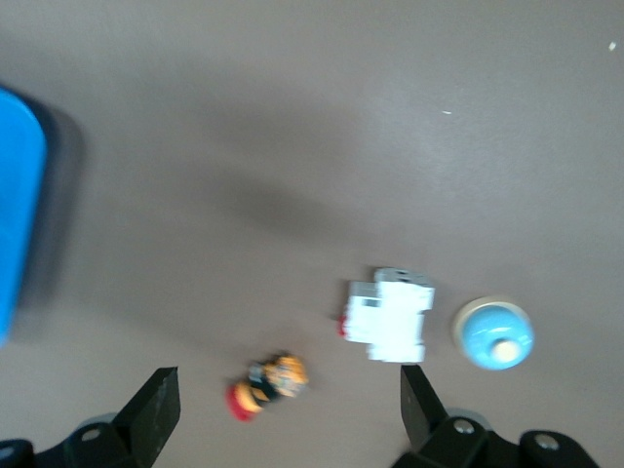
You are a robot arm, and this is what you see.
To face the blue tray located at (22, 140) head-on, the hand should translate 26.0 cm to the left and 12.6 cm up.
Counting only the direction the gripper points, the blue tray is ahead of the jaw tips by 20.4 cm.
